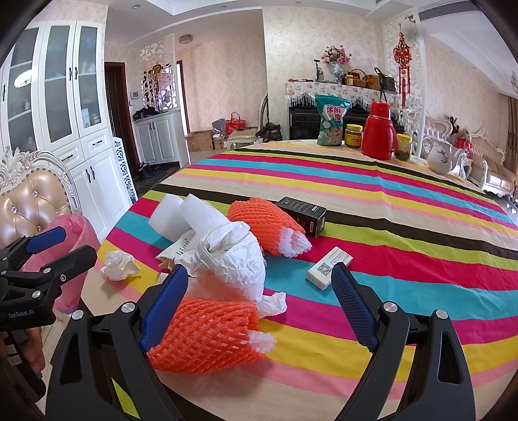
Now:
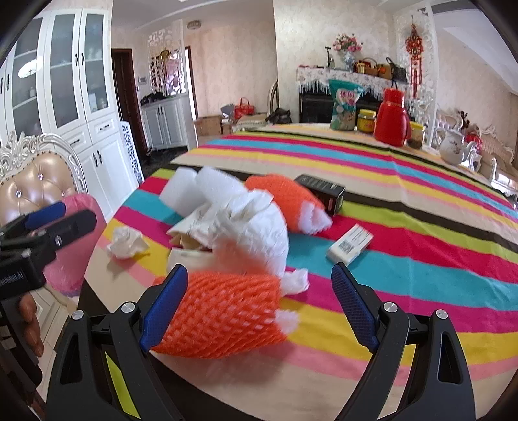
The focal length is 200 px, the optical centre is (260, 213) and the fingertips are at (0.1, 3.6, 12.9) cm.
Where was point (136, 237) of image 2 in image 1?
[128, 261]
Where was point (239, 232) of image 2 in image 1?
[216, 263]
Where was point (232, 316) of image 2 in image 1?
[211, 338]
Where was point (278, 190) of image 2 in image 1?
[259, 216]
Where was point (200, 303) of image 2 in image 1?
[184, 326]
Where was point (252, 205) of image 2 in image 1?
[229, 237]
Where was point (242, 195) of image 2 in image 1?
[220, 228]
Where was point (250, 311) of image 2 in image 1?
[227, 333]
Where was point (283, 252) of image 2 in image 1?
[259, 279]
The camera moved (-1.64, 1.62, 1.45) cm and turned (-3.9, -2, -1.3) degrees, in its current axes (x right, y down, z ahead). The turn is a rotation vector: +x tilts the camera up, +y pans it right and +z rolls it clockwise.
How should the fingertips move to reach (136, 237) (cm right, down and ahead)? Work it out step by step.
Same point in image 1: (128, 261)
Lens distortion: too large to triangulate
Depth ≈ 24.9 cm
Right of the camera ≈ -18.0 cm
Down from the camera ≈ 3.5 cm
From the fingertips = (right, down, depth) − fingertips = (-18.0, 3.5, 24.9) − (0.1, 3.6, 12.9) = (-18.1, -0.1, 12.0) cm
If I closed now, would that point be between the fingertips? no
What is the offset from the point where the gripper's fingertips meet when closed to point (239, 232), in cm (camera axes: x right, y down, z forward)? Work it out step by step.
Same point in image 1: (216, 263)
Lens distortion: too large to triangulate
Depth ≈ 15.5 cm
Right of the camera = (x − centre x) × depth ÷ focal length = (239 − 260) × 15.5 ÷ 200 = -1.6 cm
Down from the camera = (y − centre y) × depth ÷ focal length = (232 − 213) × 15.5 ÷ 200 = 1.5 cm
From the fingertips = (right, down, depth) − fingertips = (-1.6, 1.5, 15.5) − (0.1, 3.6, 12.9) = (-1.7, -2.1, 2.6) cm
If I closed now, would that point be between the fingertips? no
